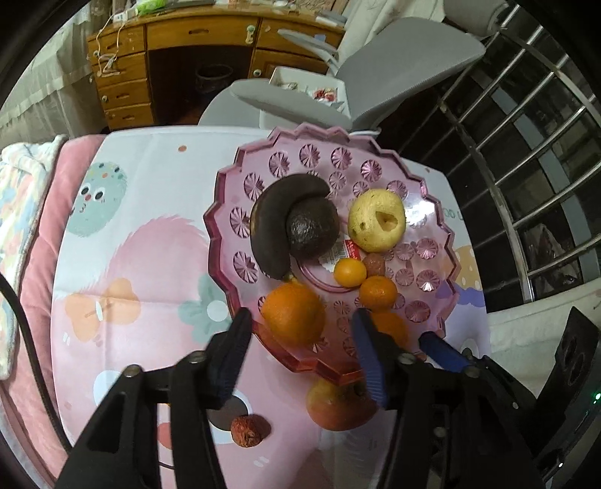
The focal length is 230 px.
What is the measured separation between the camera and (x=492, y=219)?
407mm

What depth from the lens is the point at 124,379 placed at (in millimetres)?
54

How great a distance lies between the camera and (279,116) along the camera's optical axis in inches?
13.64

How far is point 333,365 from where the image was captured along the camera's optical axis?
15.6cm

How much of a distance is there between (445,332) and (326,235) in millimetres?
154

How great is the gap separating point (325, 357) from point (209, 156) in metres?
0.271

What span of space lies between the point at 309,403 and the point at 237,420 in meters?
0.067

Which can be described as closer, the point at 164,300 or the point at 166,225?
the point at 164,300

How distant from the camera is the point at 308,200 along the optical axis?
8.68 inches

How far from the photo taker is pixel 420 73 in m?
0.296

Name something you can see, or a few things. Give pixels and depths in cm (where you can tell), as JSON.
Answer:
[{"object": "wooden desk", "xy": [169, 64]}, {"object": "red apple", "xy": [337, 406], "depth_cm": 15.6}, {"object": "pink glass plate", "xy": [413, 251]}, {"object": "grey chair", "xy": [375, 72], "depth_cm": 42.8}, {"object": "avocado", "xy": [311, 229], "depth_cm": 21.0}, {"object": "red date", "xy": [246, 430], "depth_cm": 15.4}]

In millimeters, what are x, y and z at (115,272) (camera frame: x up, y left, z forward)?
(-18, 196, 189)

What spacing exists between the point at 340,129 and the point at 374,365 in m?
0.256

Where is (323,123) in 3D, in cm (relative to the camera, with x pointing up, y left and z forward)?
(22.3, -4.1, 34.8)

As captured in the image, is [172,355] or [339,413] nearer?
[339,413]

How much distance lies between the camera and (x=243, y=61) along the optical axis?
987 mm

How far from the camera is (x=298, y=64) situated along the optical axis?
0.732 meters
